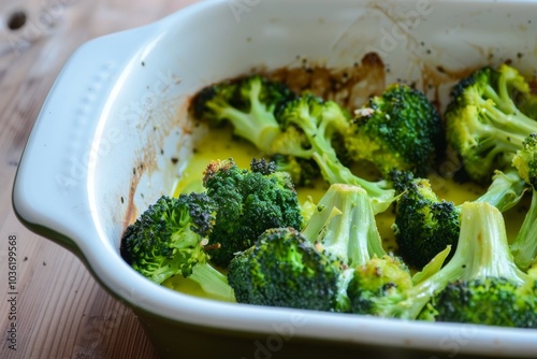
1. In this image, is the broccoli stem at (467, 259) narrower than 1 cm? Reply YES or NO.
NO.
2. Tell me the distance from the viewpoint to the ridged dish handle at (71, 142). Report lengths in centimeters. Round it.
46 cm.
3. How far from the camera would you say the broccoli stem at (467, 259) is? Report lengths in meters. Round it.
0.45 m.
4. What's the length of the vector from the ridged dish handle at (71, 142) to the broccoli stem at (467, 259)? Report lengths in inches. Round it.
6 in.
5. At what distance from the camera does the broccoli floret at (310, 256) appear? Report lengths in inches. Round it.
17 in.
